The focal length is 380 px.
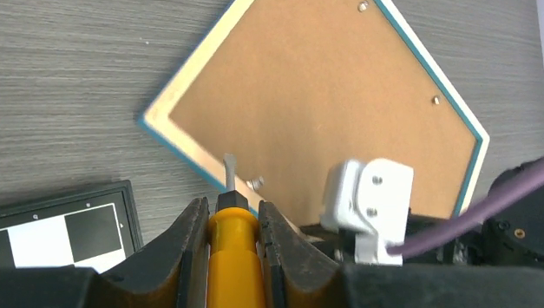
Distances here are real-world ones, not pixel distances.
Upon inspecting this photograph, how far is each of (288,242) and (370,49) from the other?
1.438 feet

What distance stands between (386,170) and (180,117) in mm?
187

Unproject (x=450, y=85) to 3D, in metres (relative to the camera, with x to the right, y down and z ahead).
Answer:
(0.265, -0.102, 0.588)

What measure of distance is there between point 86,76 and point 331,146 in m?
0.264

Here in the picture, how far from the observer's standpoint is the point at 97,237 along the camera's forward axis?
0.873 ft

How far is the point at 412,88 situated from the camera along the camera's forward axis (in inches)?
21.05

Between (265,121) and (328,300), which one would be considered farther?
(265,121)

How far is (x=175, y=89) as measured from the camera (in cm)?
33.0

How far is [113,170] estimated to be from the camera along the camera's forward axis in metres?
0.295

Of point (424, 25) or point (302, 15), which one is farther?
point (424, 25)

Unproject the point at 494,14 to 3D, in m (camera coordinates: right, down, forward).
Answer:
(0.392, -0.247, 0.704)

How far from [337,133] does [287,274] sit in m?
0.375

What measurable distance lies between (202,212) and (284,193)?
266mm

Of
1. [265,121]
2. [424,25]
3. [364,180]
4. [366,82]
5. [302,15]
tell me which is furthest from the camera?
[424,25]

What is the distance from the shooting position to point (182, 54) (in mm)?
342

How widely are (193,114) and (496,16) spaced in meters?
0.635

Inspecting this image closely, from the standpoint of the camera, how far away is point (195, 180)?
33.8cm

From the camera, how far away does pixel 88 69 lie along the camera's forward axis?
0.956ft

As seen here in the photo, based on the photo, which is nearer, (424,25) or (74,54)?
(74,54)

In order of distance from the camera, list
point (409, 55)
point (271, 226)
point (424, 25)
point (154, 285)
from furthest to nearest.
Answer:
point (424, 25)
point (409, 55)
point (271, 226)
point (154, 285)

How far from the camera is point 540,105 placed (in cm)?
78.1

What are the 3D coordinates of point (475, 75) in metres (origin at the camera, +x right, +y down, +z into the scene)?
(0.330, -0.129, 0.646)

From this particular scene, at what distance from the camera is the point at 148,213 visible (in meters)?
0.309
